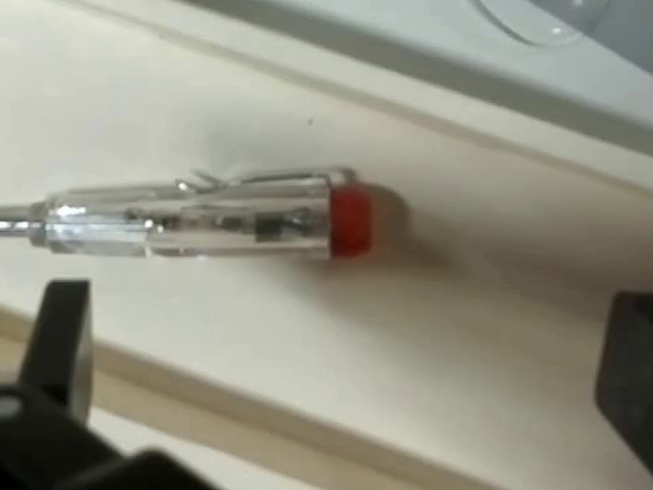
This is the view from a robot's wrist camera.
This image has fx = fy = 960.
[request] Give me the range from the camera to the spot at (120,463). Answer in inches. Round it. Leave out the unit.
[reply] 4
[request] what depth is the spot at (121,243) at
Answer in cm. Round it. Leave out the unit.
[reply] 21
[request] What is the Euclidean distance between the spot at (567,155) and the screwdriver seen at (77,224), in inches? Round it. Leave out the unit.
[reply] 4
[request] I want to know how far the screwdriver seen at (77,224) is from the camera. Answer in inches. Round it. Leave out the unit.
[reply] 8
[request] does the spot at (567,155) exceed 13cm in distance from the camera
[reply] Yes
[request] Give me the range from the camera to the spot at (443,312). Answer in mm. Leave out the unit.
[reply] 225
